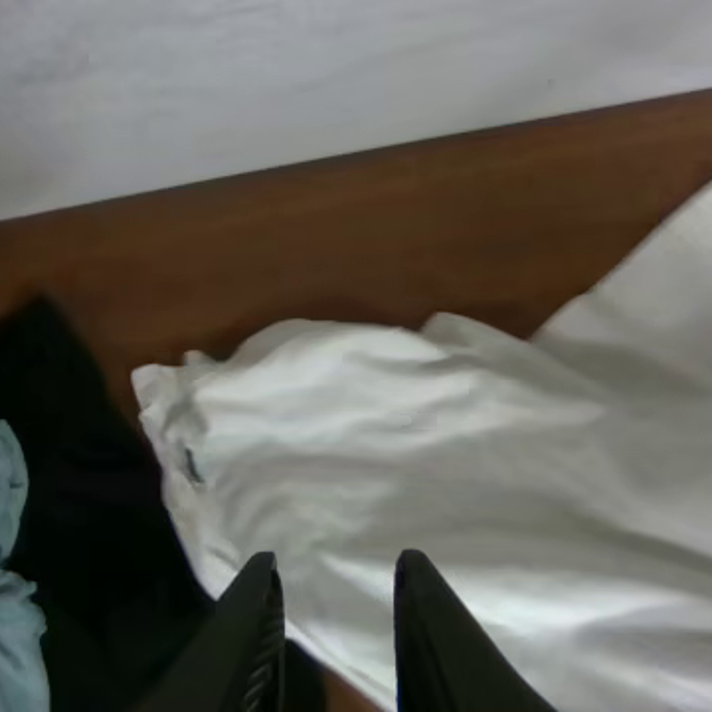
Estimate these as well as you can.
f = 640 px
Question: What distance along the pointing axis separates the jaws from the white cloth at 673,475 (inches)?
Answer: 7.2

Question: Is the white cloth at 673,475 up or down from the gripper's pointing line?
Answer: down

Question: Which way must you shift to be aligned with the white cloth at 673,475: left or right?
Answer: right

